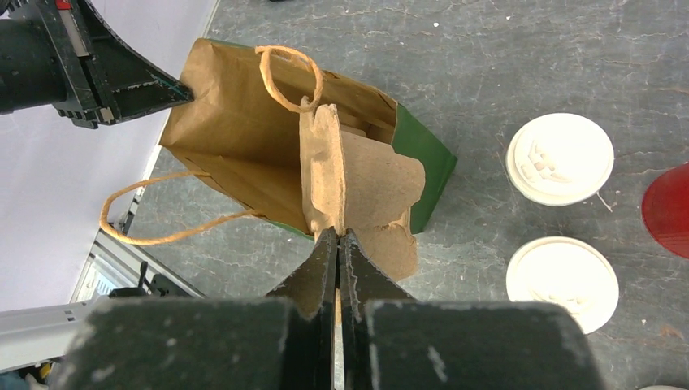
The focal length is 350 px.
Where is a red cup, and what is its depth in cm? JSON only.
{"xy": [666, 198], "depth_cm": 34.1}
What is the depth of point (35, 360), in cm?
41.4
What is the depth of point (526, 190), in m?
0.342
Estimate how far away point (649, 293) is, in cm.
37.9
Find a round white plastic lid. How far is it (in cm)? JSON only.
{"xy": [561, 152], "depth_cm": 33.1}
